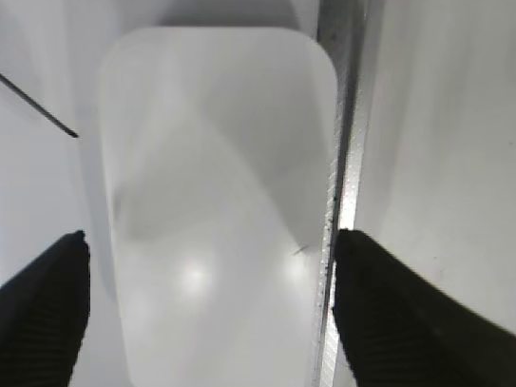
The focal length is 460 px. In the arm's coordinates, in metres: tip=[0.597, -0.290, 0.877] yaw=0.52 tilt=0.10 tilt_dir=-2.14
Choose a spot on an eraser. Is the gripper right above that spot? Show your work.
Eraser: at (218, 210)
Going straight down, the gripper lands at: (214, 216)
Gap right in the picture ≈ 0.001 m
Gap up in the picture ≈ 0.002 m
Picture right, in the arm's axes = (cos(yaw), sin(yaw)) = (cos(0.52), sin(0.52)) = (0.868, 0.497)
Picture up, in the arm's axes = (-sin(yaw), cos(yaw)) = (-0.497, 0.868)
Move = gap right × picture right + gap up × picture up = 0.001 × (0.868, 0.497) + 0.002 × (-0.497, 0.868) = (0.000, 0.002) m
New position = tip + move = (0.597, -0.290) + (0.000, 0.002) = (0.597, -0.288) m
Length of the move = √(0.000² + 0.002²) = 0.002 m
Lined up (within 0.02 m)? 0.002 < 0.02, so yes
